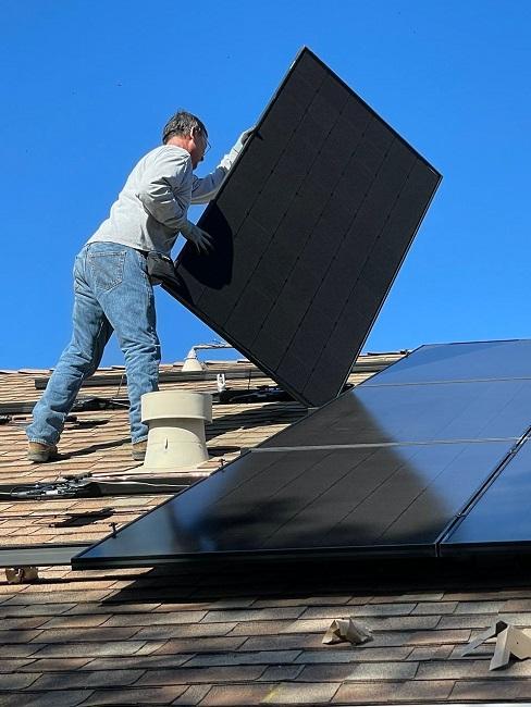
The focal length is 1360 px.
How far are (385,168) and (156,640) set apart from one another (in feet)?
17.2

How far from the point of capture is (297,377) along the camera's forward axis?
7.63 m

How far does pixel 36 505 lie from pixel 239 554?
7.45 ft

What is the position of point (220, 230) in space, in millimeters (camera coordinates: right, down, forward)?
(-253, -691, 7621)

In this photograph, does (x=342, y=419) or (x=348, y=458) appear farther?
(x=342, y=419)

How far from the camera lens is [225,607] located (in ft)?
14.5

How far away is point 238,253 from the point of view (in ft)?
25.2

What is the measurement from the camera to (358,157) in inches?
341

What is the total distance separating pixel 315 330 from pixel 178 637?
12.9 feet

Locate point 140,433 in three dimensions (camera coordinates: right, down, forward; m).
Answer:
(-0.67, 0.43, 7.27)

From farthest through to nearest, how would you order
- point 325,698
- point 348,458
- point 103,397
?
1. point 103,397
2. point 348,458
3. point 325,698

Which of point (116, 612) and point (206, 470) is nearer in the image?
point (116, 612)

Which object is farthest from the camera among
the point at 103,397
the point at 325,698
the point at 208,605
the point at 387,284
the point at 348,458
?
the point at 103,397

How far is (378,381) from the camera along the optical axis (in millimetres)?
8039

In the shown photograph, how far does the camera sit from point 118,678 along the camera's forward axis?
376 centimetres

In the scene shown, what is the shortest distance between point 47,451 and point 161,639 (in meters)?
3.70

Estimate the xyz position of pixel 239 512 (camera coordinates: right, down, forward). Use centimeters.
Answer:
(-9, 56, 478)

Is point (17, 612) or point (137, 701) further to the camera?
point (17, 612)

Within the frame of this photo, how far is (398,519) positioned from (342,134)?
4.59 meters

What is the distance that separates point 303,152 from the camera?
8.30m

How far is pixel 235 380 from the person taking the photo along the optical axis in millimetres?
11234

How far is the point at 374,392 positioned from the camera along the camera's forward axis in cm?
756

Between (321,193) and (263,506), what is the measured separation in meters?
3.84
